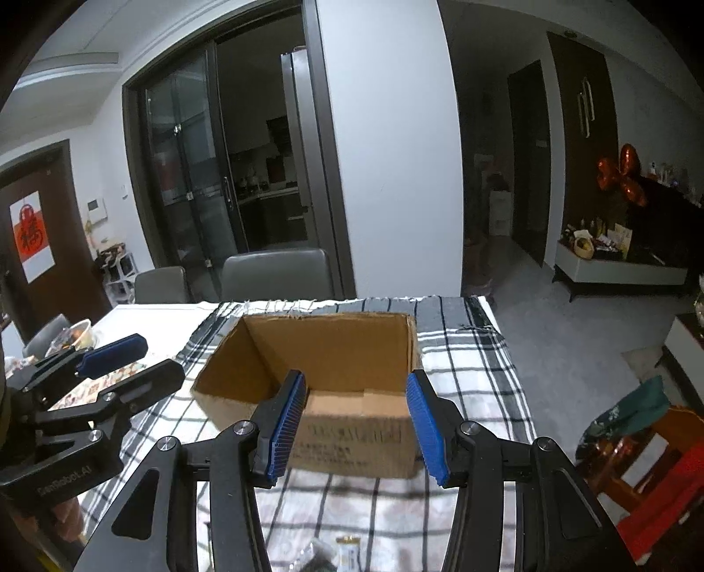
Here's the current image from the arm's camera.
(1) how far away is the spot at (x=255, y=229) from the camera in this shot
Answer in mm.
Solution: 3349 millimeters.
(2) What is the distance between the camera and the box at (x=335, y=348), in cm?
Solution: 35.8 centimeters.
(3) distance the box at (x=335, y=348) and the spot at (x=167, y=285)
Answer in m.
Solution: 0.813 meters.
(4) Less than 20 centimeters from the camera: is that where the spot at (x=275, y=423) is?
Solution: Yes.
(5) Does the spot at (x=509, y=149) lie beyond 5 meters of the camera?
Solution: No.
